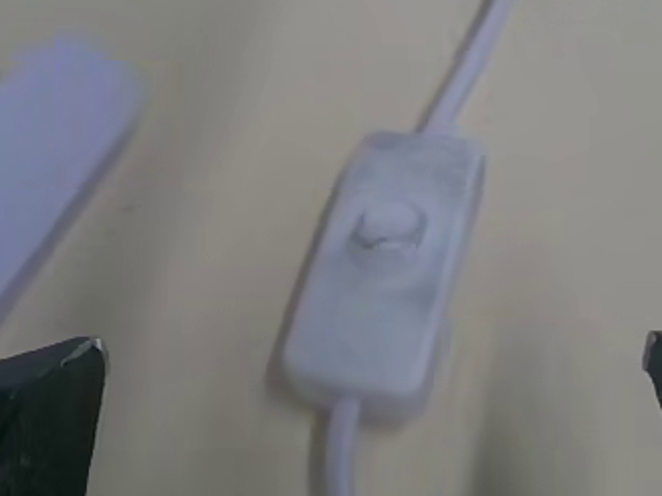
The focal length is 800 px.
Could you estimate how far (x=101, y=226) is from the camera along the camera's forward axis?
16.4 centimetres

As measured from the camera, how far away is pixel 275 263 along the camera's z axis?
0.527ft

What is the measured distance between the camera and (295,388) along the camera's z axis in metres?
0.15

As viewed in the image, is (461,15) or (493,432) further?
(461,15)

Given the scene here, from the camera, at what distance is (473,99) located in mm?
185

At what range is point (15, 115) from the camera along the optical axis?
0.524 ft

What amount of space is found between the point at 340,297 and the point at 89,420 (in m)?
0.07

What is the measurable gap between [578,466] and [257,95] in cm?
10.5

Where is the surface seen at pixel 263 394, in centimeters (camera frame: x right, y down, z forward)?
(-1.3, 2.7, 14.6)

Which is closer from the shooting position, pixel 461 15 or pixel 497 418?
pixel 497 418

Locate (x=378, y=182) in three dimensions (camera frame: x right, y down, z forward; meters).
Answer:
(0.010, -0.013, 0.166)

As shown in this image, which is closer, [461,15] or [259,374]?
[259,374]

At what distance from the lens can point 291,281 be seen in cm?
15.9

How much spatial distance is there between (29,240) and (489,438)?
95mm

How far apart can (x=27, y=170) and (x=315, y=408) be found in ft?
0.24

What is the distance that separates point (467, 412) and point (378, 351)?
0.066 ft

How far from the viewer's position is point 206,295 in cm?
15.6

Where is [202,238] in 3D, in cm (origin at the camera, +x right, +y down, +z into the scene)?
(-2.6, -0.2, 16.3)

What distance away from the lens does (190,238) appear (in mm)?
163

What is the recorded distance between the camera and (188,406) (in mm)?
144

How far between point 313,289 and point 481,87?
0.07 meters
